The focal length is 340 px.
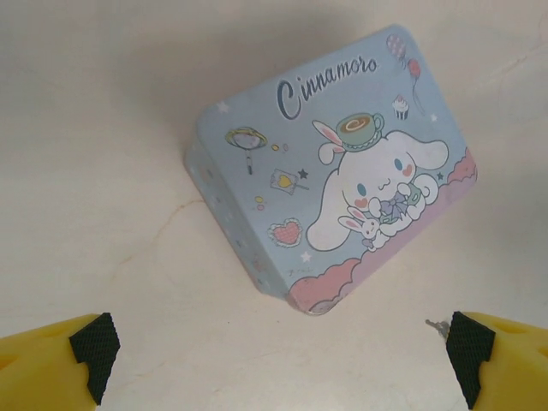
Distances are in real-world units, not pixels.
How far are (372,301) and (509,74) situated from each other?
1.084ft

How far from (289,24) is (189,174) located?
16.2 centimetres

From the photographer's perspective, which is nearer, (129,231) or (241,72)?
(129,231)

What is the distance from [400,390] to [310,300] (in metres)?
0.17

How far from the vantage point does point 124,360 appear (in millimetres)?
211

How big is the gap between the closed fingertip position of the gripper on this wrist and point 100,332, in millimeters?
47

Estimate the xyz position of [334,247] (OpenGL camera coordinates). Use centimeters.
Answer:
(3.4, -2.4, -19.1)

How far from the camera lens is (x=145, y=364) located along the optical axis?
0.705 feet

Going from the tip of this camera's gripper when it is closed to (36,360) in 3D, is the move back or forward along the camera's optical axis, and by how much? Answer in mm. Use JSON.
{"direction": "back", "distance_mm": 27}

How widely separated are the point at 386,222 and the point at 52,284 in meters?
0.21

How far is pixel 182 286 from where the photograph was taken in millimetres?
229

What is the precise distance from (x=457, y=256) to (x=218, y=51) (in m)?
0.29

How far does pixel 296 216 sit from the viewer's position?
0.607 ft

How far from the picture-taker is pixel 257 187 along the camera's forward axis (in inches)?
7.04

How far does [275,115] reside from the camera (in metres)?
0.19

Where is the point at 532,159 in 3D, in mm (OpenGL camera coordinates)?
(306, 54, -395)

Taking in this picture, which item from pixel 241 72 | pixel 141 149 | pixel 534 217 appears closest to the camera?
pixel 141 149

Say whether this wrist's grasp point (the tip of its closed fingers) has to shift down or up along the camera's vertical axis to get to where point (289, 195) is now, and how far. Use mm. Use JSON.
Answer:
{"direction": "up", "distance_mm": 40}

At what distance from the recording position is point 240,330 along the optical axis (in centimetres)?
24.0

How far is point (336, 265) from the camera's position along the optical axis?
191mm

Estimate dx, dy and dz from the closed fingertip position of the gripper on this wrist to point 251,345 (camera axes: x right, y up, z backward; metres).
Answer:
(-0.018, -0.066, -0.148)

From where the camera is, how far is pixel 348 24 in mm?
314

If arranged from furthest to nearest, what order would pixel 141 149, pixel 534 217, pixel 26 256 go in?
pixel 534 217, pixel 141 149, pixel 26 256

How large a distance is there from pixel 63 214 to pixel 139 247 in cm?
5.0

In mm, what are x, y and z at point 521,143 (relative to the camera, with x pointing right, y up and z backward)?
(291, 72, -391)

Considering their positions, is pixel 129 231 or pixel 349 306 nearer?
pixel 129 231
